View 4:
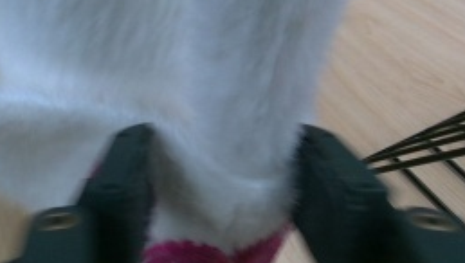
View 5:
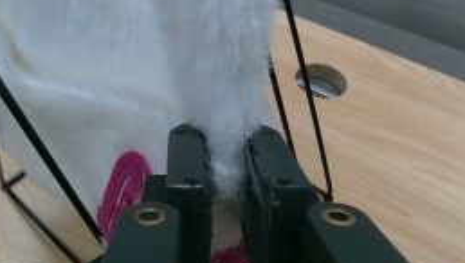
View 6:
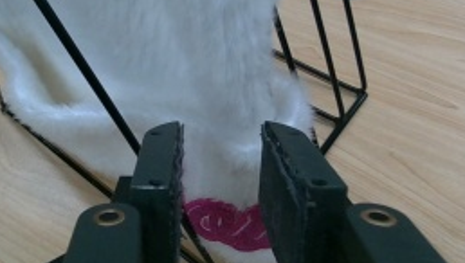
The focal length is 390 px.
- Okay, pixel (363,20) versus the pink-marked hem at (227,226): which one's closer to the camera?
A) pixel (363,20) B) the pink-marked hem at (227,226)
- B
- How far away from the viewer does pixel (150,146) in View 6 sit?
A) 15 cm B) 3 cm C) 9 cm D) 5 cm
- C
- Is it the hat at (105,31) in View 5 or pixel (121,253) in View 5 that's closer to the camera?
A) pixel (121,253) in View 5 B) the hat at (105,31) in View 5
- A
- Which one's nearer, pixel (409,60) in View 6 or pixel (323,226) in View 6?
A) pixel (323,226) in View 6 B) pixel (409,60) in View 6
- A
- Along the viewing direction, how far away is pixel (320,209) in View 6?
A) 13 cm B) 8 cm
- B
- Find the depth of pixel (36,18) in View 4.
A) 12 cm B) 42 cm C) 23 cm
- A
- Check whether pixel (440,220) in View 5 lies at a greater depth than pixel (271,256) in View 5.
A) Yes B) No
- A
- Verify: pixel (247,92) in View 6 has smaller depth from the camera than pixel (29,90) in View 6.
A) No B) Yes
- B
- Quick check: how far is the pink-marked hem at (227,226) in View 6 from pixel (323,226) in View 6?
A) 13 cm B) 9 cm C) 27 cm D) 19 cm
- B
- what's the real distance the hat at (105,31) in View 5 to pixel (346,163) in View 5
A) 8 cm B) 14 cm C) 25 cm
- C
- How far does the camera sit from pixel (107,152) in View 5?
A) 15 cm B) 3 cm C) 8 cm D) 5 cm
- A
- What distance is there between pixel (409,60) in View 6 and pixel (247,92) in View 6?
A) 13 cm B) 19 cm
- B
